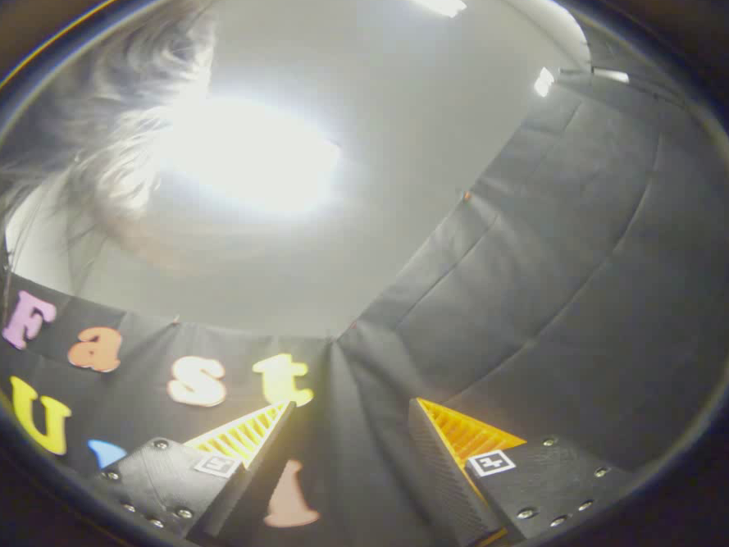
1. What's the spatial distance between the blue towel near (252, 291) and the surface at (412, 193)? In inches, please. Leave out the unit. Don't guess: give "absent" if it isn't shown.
absent
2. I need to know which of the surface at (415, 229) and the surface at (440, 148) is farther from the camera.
surface at (415, 229)
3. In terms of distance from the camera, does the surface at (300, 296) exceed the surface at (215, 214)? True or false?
true
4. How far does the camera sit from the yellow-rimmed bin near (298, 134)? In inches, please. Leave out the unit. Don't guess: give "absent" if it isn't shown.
absent
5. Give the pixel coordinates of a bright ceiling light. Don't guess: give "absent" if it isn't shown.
(250, 155)
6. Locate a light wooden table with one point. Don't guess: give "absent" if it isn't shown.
absent
